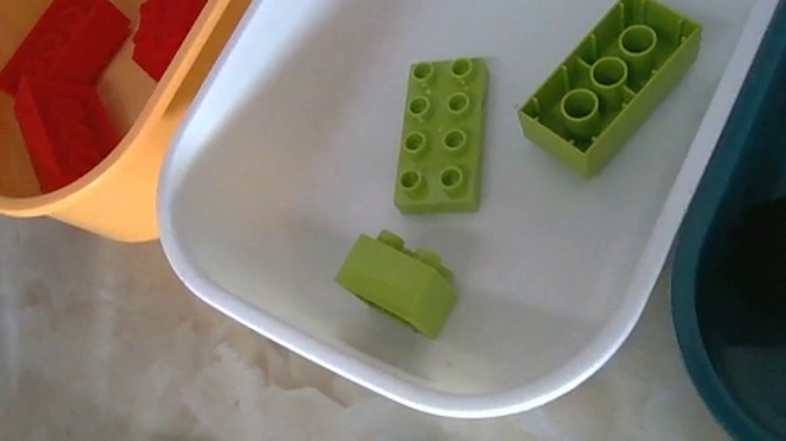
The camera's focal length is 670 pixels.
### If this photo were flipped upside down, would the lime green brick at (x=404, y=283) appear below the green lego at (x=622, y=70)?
no

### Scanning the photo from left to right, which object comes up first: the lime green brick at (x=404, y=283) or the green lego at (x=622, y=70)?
the lime green brick

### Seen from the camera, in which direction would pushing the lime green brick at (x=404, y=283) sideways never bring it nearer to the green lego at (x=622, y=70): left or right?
left

